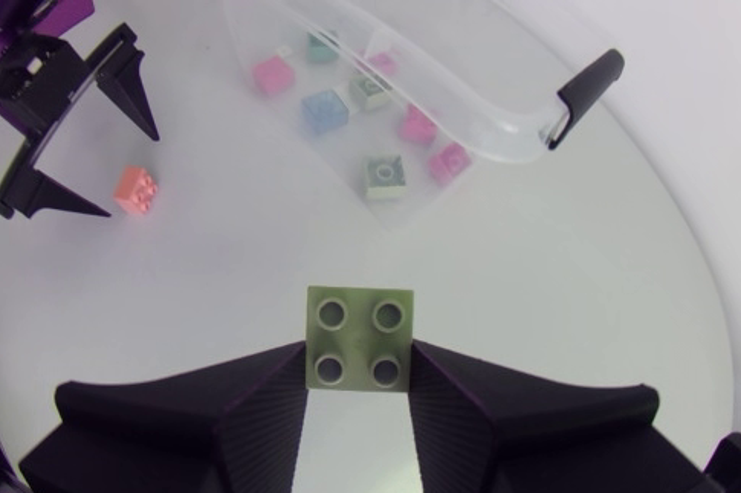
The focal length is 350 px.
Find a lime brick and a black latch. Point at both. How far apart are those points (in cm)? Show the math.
Lime brick: at (362, 336), depth ≈ 9.9 cm
Black latch: at (582, 83), depth ≈ 11.9 cm
Offset in the image plane ≈ 14.2 cm
Depth offset = 11.9 - 9.9 = 2.0 cm
Straight-line distance = √(offset in the image plane² + depth offset²) = √(14.2² + 2.0²) = 14.3 cm
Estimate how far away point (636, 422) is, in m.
0.037
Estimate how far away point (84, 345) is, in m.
0.216
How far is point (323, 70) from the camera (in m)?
0.329
